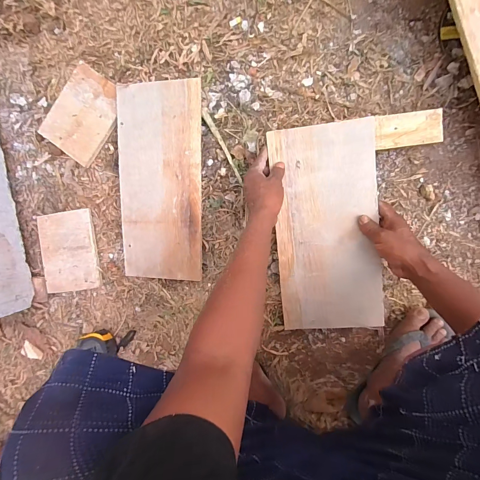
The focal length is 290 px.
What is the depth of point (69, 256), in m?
0.65
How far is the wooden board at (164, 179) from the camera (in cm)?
59.4
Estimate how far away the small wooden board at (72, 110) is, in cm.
62.7
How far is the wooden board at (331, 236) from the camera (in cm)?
53.2
